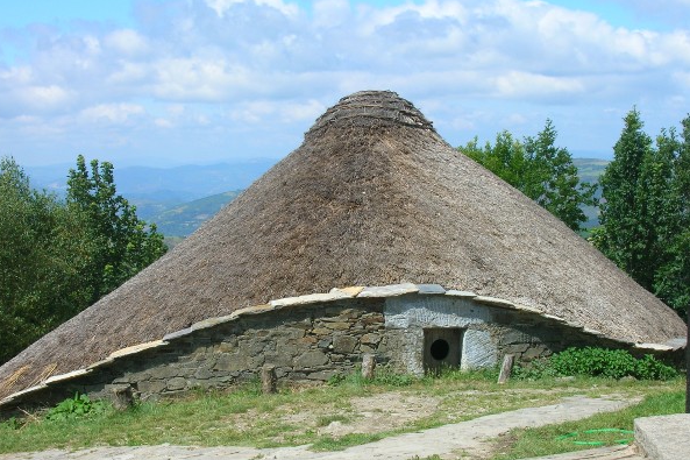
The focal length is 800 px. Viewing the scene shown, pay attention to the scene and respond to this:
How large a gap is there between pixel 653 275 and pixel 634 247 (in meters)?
1.27

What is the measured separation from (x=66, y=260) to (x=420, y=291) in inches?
703

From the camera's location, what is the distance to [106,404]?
1493 cm

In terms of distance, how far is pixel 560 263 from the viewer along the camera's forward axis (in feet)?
58.0

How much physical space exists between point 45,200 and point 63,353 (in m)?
15.9

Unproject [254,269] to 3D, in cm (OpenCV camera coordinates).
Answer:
(-180, 79, 1599)

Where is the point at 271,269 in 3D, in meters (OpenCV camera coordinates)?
(-1.44, 0.78, 15.78)

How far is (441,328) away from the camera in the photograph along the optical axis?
1528cm

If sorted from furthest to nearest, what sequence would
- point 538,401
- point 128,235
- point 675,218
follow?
point 128,235 → point 675,218 → point 538,401

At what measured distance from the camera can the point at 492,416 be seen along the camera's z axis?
10622 mm

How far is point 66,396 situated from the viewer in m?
15.5

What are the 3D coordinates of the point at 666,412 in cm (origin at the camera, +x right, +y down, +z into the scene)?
(371, 211, 930)

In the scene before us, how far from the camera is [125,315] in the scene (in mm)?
16893

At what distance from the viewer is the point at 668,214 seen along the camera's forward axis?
26.6 m

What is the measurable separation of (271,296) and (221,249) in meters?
3.02

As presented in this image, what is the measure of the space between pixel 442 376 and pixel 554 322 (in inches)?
95.4

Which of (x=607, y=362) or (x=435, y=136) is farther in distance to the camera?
(x=435, y=136)

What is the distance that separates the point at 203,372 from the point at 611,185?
18.3 metres

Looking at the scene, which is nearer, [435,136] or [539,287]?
[539,287]

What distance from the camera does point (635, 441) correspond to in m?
6.89

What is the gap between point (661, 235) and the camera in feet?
88.6

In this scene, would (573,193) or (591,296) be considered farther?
(573,193)

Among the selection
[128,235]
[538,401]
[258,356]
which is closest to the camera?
[538,401]
